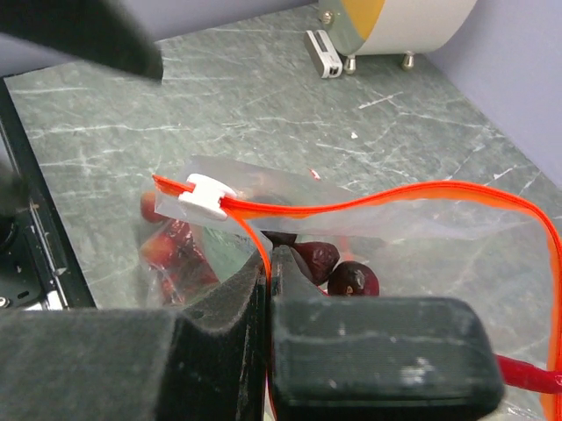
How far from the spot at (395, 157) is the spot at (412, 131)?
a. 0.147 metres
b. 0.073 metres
b
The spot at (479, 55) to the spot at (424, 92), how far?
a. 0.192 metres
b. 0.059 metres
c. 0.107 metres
c
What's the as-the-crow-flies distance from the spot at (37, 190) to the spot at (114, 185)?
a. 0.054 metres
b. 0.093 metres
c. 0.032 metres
b
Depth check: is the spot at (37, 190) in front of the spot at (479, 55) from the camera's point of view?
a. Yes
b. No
a
